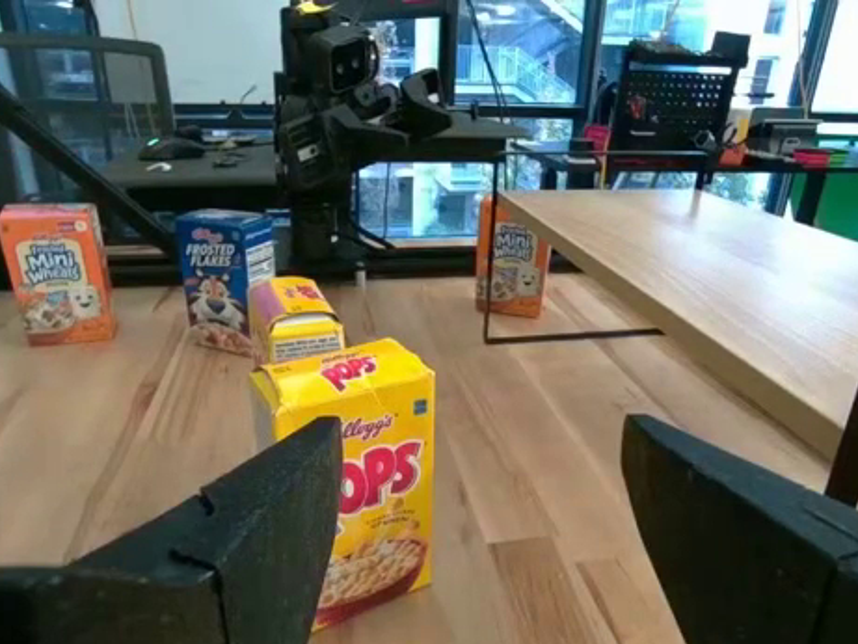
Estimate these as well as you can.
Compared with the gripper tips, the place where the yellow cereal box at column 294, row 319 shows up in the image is higher.
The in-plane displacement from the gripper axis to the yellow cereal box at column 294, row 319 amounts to 3.2in to the left and 1.8in down.
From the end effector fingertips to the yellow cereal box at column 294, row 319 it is 8.6in.
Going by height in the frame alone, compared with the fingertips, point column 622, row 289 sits higher.
